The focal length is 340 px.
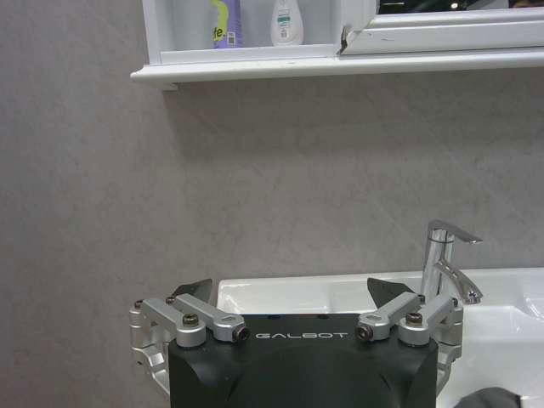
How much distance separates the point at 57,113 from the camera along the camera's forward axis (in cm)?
58.7

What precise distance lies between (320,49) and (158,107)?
0.30 metres

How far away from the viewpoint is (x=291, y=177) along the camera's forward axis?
1.999 feet

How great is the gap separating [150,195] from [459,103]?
0.57 m

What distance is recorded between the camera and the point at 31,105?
58.4 centimetres

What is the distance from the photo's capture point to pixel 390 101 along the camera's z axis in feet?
1.89

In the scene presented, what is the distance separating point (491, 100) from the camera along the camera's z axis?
574 millimetres

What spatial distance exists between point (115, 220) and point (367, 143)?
490mm

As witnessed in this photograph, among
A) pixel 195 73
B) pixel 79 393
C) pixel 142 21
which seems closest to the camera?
pixel 195 73

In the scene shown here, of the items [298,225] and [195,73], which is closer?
[195,73]

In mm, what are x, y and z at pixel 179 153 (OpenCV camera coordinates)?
(-168, -99, 602)

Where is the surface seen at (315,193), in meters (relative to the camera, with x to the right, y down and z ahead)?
(0.078, -0.027, 0.616)

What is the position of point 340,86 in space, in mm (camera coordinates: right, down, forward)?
(115, -208, 570)

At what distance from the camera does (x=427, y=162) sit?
601mm

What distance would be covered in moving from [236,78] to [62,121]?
364mm

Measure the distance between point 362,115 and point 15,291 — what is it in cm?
76.1

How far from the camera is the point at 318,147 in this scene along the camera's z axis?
1.955ft

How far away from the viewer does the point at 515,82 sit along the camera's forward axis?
0.57 m

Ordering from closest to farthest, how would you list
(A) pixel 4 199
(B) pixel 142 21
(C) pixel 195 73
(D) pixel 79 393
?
(C) pixel 195 73
(B) pixel 142 21
(A) pixel 4 199
(D) pixel 79 393

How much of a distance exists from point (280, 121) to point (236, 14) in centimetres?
17.6

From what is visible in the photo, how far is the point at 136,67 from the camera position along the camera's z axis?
1.790 feet

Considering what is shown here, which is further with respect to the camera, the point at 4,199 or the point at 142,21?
the point at 4,199

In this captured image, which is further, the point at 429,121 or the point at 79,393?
the point at 79,393
